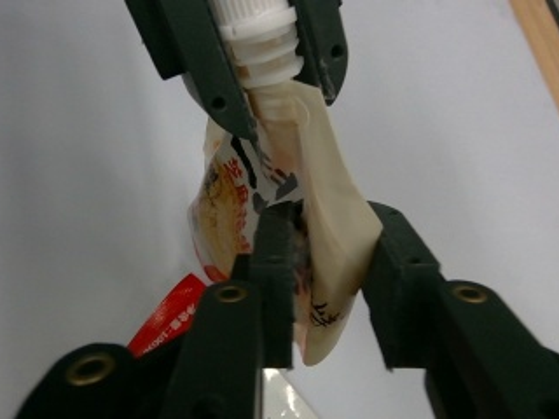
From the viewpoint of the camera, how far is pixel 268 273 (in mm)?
70

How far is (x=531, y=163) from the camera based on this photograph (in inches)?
13.40

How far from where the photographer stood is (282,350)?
0.072m

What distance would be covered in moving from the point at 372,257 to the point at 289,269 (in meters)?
0.021

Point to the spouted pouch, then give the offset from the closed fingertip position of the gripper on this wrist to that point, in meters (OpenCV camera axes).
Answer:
(334, 213), offset (-0.002, -0.006, -0.034)

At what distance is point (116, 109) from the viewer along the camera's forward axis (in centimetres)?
27.4

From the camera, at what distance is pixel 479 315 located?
6.0 cm

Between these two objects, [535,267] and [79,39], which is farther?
[535,267]

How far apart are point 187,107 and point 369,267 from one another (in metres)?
0.239

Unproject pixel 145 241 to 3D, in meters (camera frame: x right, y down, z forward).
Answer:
(-0.086, 0.021, 0.250)

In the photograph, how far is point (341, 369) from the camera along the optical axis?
0.251 m

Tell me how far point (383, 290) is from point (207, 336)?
3.6 cm

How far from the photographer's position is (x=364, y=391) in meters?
0.249

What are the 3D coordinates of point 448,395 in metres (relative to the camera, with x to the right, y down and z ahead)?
(0.028, 0.031, 0.062)

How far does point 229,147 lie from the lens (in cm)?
11.7

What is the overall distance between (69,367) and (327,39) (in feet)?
0.256

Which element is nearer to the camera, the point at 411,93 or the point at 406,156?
the point at 406,156

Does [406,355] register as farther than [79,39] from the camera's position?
No
